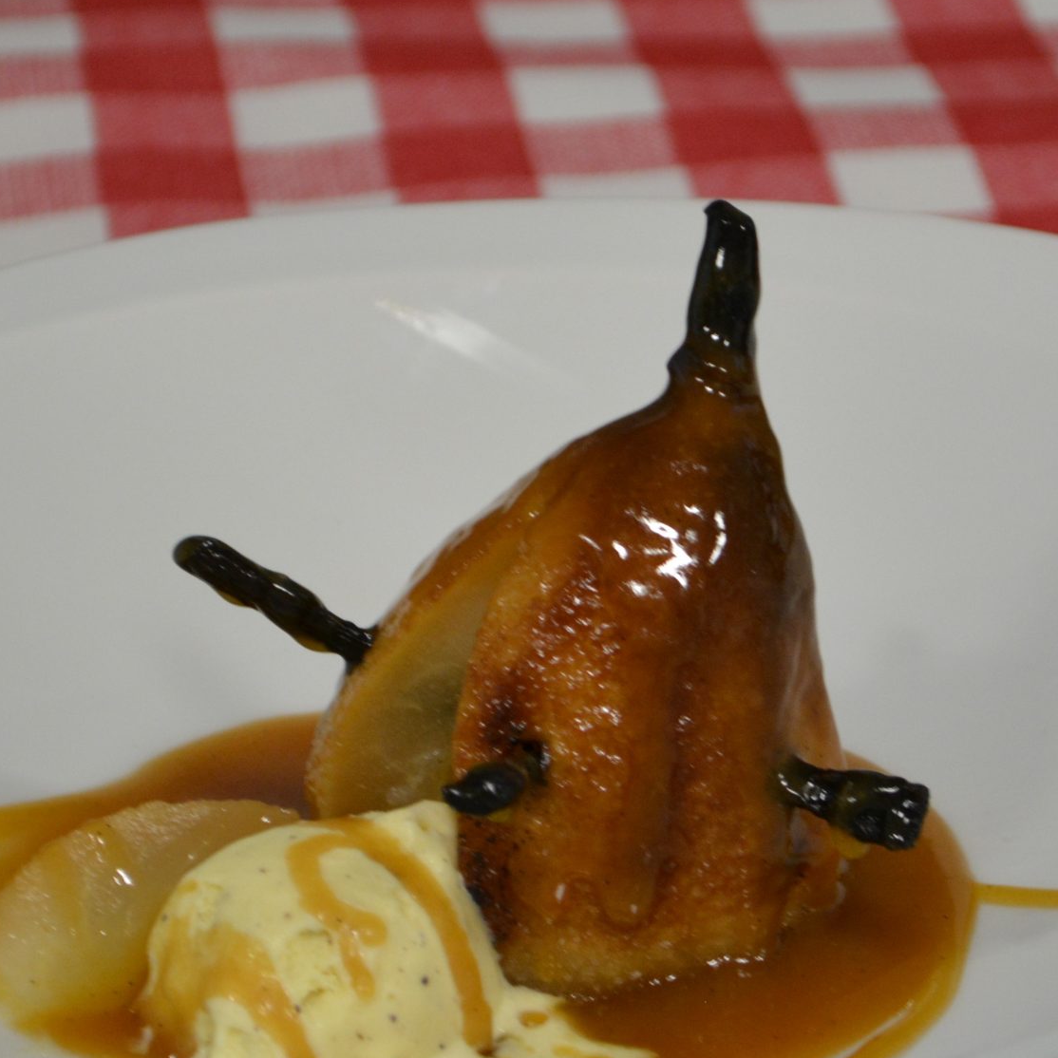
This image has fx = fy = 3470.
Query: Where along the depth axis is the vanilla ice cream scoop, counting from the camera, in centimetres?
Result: 38 cm.
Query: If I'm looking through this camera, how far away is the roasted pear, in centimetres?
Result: 38 cm.
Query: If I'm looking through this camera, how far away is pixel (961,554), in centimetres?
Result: 47 cm.
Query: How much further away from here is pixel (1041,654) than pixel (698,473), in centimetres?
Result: 7 cm.
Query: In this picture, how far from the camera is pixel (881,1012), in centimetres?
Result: 39 cm.
